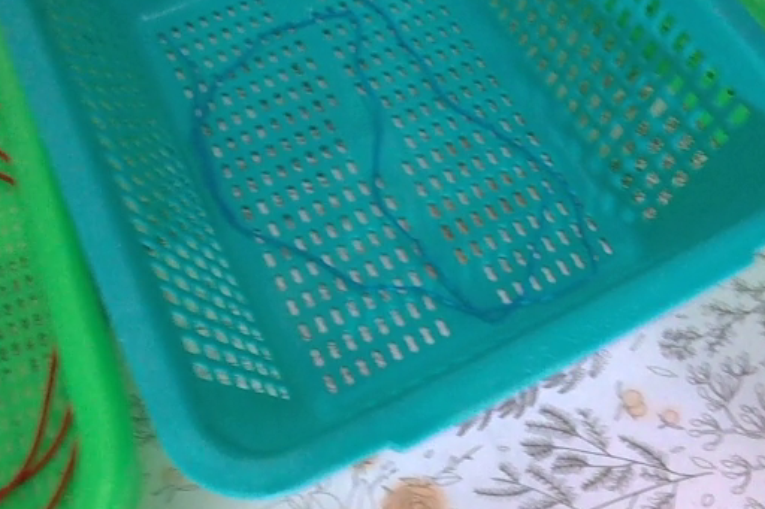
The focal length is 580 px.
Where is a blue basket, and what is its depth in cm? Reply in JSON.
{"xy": [435, 405], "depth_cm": 18.0}
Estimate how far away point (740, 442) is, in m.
0.281
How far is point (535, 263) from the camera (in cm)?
30.6
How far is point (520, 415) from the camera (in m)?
0.285
